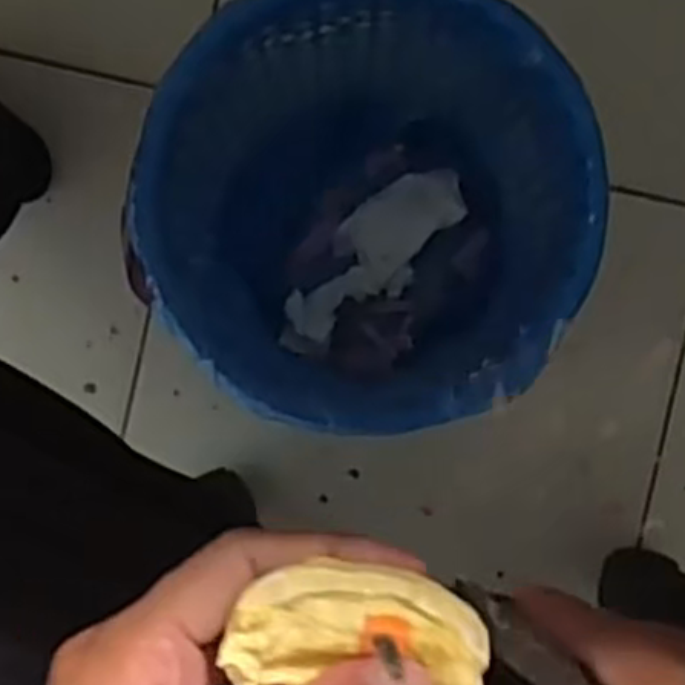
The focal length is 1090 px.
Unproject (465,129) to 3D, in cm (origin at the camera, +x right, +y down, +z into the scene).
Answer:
(7.9, -13.7, 71.5)

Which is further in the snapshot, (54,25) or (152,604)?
(54,25)

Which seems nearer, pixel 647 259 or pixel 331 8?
pixel 331 8

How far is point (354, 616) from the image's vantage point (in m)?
0.243

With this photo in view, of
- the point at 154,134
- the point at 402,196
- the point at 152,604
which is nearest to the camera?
the point at 152,604

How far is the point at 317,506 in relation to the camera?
82.5 centimetres

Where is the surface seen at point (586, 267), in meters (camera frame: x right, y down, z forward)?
(0.130, -0.040, 0.591)

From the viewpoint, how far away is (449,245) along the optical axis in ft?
2.700

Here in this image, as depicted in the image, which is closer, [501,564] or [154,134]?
[154,134]

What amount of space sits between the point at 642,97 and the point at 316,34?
31.0 centimetres

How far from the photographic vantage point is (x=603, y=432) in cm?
83.2

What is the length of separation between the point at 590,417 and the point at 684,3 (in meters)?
0.318

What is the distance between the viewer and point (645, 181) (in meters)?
0.846

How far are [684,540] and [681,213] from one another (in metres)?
0.248

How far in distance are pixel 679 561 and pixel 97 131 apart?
55.1 centimetres

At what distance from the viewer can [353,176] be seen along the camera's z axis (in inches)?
31.58

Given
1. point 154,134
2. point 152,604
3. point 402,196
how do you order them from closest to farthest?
1. point 152,604
2. point 154,134
3. point 402,196

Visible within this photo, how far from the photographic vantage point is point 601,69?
859 mm

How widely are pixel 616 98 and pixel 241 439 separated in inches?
15.28

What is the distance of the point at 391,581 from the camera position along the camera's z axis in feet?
0.800

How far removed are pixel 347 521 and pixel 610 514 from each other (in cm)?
19.9

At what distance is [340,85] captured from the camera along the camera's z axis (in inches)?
28.91

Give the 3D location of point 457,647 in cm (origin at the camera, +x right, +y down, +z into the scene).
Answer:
(2.6, 7.0, 24.8)
